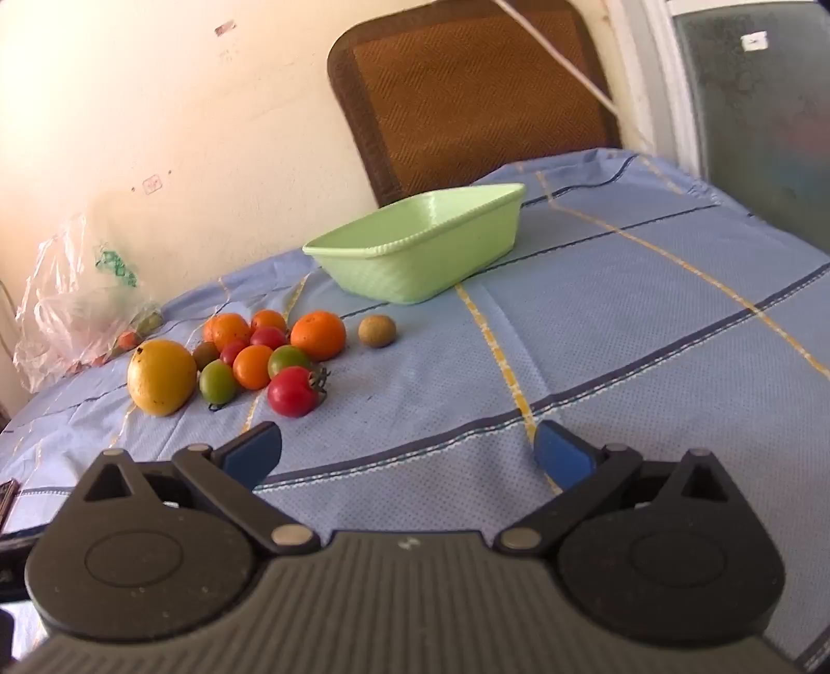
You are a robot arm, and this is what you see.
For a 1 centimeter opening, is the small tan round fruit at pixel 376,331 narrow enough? no
